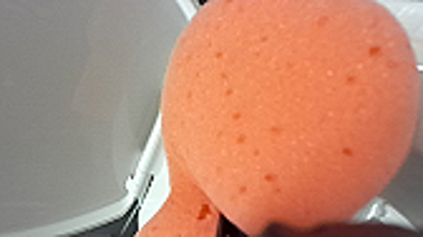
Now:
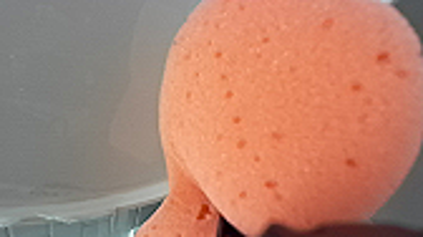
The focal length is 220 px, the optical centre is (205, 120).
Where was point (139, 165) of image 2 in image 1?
[43, 210]
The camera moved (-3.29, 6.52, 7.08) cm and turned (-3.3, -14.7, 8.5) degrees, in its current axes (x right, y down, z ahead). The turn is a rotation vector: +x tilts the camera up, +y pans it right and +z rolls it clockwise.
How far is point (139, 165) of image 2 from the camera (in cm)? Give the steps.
Match in image 1: (43, 210)
Lens distortion: small
Without the rotation = (43, 210) rotated by (3.3, 14.7, -8.5) degrees = (131, 201)
Disparity in y = 201 - 165 = 36 px
Pixels from centre = 201 - 120 = 81 px
Depth = (focal length × move down - pixels from centre × move ahead) / disparity = (220 × 6.52 - 81 × 7.08) / 36 = (1434.4 - 573.48) / 36 = 860.92 / 36 = 23.9 cm
